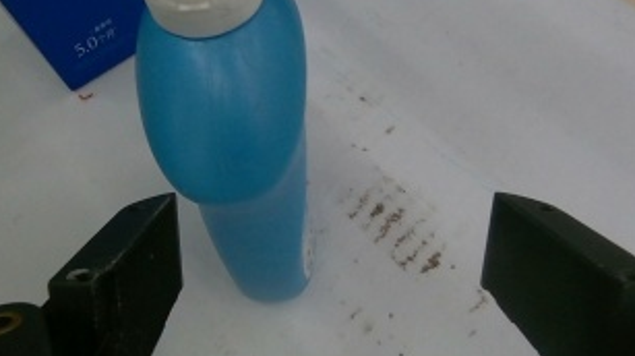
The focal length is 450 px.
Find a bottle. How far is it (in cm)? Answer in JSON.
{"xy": [220, 42], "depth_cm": 12.2}
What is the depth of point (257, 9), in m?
0.123
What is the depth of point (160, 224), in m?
0.091
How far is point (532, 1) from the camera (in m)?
0.347
